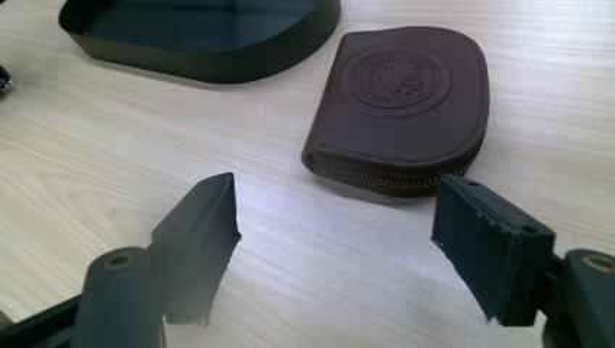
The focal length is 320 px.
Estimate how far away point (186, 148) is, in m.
0.212
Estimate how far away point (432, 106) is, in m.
0.154
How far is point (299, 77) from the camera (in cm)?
22.7
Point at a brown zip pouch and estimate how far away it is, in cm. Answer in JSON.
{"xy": [396, 135], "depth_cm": 14.9}
